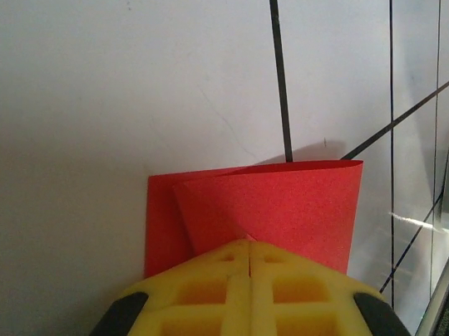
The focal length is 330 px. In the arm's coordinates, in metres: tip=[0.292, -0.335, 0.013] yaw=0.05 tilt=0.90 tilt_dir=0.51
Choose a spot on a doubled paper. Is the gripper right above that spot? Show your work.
Doubled paper: pixel (292, 199)
Where the gripper would land: (233, 253)
Error right in the picture: about 0.019 m
Error up in the picture: about 0.013 m
Picture right, in the arm's axes = (cos(yaw), sin(yaw)) = (cos(0.05), sin(0.05)) = (0.999, 0.050)
Picture up, in the arm's axes = (-sin(yaw), cos(yaw)) = (-0.050, 0.999)
Move = error right * picture right + error up * picture up = 0.019 * (0.999, 0.050) + 0.013 * (-0.050, 0.999) = (0.018, 0.014) m
Goal = tip + move = (0.292, -0.335) + (0.018, 0.014) = (0.310, -0.321) m
Distance to move = sqrt(0.018^2 + 0.014^2) = 0.023 m
Lined up (within 0.02 m)? 0.023 >= 0.02, so no
